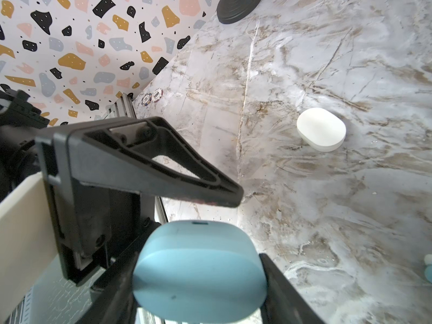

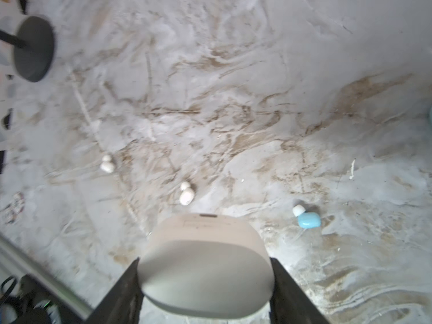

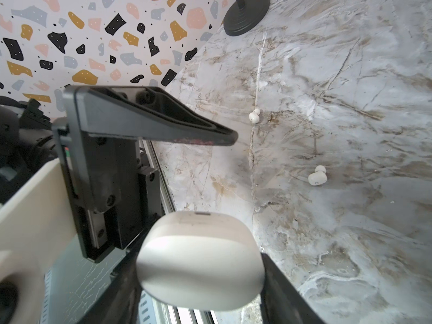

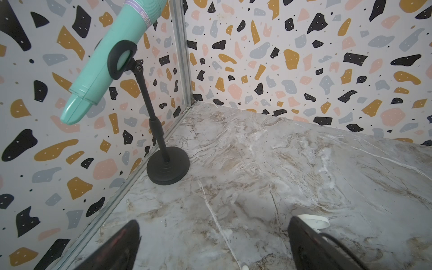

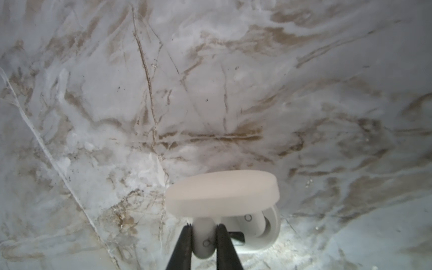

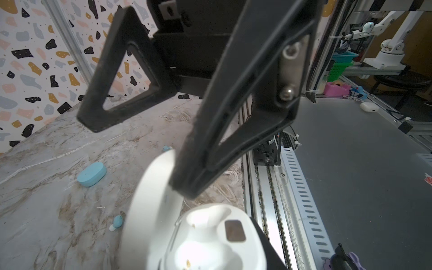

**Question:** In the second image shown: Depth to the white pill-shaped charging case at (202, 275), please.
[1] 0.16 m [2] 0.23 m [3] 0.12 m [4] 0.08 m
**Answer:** [4]

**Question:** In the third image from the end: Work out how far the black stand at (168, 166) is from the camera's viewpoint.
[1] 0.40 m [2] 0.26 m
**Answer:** [1]

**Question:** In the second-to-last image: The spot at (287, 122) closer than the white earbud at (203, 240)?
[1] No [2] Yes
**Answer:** [1]

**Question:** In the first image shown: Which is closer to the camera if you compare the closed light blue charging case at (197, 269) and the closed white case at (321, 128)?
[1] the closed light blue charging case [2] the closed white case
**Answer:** [1]

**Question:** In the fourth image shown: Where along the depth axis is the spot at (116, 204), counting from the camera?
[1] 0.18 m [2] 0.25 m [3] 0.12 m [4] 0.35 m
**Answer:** [4]

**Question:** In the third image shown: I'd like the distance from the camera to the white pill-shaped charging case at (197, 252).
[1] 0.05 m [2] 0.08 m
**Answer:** [2]

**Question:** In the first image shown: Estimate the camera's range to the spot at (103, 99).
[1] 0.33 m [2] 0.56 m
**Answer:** [2]

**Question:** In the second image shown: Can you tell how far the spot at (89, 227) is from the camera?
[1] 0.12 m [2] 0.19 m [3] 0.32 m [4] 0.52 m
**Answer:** [3]

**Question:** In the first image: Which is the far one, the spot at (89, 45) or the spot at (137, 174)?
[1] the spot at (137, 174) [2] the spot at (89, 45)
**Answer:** [2]

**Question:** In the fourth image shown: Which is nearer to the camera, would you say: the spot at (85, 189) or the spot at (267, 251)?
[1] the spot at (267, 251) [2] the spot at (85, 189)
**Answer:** [1]

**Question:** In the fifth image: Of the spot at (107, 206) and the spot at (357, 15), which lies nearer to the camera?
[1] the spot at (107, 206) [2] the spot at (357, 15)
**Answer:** [2]

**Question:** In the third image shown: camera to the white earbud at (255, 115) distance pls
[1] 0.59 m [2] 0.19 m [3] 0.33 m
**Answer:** [3]

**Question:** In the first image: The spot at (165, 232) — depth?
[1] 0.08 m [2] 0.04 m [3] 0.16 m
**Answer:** [1]

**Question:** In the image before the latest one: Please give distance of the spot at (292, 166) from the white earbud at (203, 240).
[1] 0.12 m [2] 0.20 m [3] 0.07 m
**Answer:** [3]

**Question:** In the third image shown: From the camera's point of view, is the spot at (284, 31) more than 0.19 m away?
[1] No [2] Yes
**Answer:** [2]

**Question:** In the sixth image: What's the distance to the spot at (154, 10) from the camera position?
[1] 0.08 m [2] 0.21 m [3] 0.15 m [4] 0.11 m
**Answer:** [4]

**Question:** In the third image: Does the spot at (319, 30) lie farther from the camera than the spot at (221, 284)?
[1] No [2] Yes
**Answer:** [2]

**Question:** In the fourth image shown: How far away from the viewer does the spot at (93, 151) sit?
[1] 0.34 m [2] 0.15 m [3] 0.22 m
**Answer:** [1]

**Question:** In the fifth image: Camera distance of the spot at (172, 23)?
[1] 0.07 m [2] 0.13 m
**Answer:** [2]

